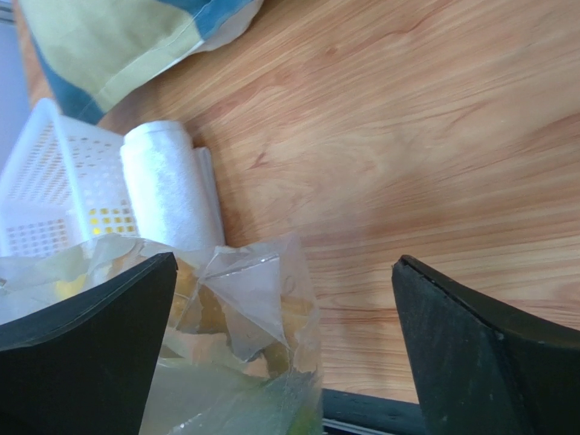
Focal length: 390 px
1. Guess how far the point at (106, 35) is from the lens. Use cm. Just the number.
31.7
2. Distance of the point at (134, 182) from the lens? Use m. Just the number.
0.376
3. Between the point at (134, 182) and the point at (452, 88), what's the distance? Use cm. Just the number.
29.0
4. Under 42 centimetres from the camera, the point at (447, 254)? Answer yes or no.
Yes
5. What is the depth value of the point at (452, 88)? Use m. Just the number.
0.235
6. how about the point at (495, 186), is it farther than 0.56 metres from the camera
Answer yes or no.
No
